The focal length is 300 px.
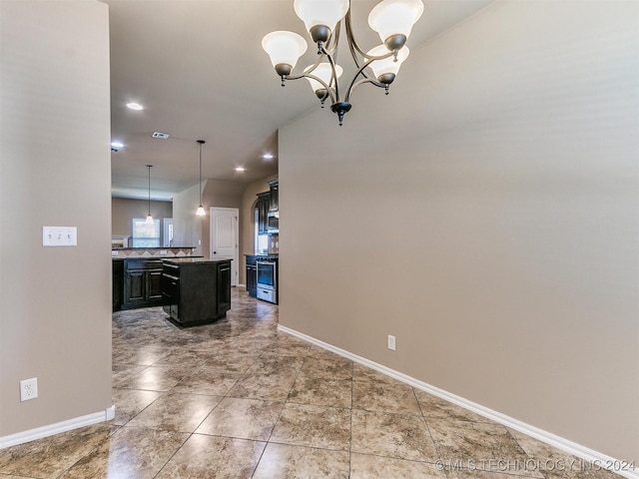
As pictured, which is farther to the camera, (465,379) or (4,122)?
(465,379)

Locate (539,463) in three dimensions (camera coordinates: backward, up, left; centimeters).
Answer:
(-161, -121, -119)

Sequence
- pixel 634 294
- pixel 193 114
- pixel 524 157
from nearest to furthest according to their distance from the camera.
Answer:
pixel 634 294 < pixel 524 157 < pixel 193 114

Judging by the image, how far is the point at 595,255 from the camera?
1635mm

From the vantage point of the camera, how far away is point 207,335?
3883mm

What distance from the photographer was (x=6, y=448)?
5.57 feet

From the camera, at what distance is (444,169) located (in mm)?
2291

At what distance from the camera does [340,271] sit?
10.6ft

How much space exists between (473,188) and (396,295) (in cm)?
109

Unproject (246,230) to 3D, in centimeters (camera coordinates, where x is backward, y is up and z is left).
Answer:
(-826, 26, 203)

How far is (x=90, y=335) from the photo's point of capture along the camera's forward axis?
1.94m

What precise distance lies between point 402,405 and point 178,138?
466 cm

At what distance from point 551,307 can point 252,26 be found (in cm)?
278

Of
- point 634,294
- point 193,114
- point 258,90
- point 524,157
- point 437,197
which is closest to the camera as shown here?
point 634,294

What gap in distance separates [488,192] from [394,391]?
169 centimetres

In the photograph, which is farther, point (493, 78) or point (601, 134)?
point (493, 78)

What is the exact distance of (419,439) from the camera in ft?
5.96

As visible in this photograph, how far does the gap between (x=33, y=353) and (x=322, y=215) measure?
2.61m

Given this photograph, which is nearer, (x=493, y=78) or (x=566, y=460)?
(x=566, y=460)

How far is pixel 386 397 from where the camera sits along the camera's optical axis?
231 cm

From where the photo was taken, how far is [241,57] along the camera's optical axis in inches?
102

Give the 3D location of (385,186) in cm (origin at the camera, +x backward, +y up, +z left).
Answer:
(-273, 49, -61)

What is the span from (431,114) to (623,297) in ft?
5.55
